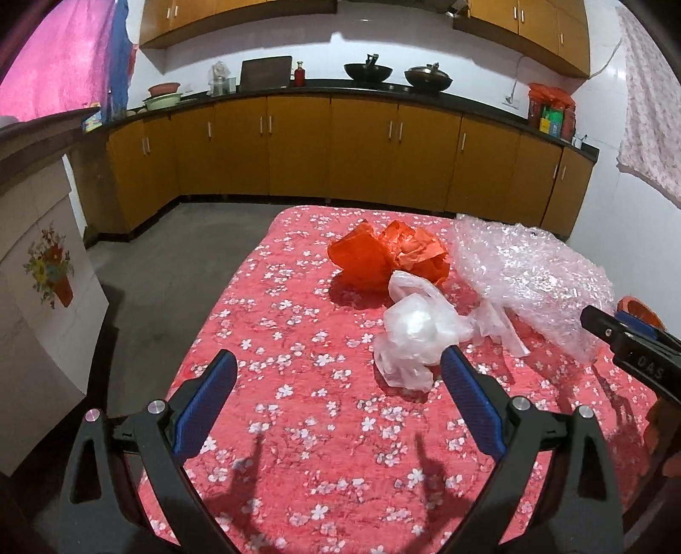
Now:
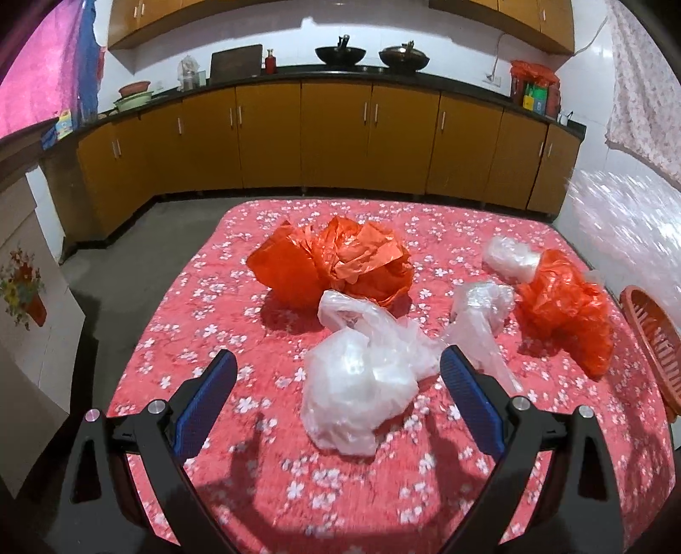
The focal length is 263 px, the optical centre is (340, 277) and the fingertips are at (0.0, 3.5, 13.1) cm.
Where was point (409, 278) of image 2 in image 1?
[446, 271]
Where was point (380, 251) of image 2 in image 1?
[428, 248]
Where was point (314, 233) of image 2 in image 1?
[378, 231]
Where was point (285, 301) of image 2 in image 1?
[350, 284]
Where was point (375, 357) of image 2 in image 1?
[433, 315]
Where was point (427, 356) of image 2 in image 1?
[461, 327]
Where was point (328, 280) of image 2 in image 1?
[391, 266]
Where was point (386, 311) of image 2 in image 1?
[437, 288]
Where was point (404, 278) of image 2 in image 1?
[443, 271]
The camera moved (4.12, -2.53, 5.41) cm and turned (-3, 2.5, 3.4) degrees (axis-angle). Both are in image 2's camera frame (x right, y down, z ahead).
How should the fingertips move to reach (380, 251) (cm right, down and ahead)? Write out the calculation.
In image 1: (428, 248)
Lens distortion: too large to triangulate
Depth ≈ 17.4 cm
Right of the camera = (x - centre x) · depth / focal length = (380 - 340) · 17.4 / 263 = 2.6 cm
Down from the camera = (y - centre y) · depth / focal length = (251 - 277) · 17.4 / 263 = -1.7 cm
Offset = (right, down, depth) - fingertips = (2.6, -1.7, 17.4) - (0.0, 3.5, 13.1) = (2.6, -5.2, 4.3) cm
Between the fingers? no
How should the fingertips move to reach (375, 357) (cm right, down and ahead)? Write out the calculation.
In image 1: (433, 315)
Lens distortion: small
Without the rotation = (433, 315) rotated by (3, -2.5, -3.4) degrees = (421, 295)
Disparity in y = 295 - 357 = -62 px
Pixels from centre = 295 - 277 = 18 px
Depth = (focal length · move down - pixels from centre · move ahead) / disparity = (263 · (-2.53) - 18 · 5.41) / (-62) = (-665.39 - 97.38) / (-62) = -762.77 / (-62) = 12.3 cm
Right of the camera ≈ 1.7 cm
Down from the camera ≈ 3.9 cm
Offset = (right, down, depth) - fingertips = (1.7, 3.9, 12.3) - (0.0, 3.5, 13.1) = (1.7, 0.4, -0.8) cm
Between the fingers? yes
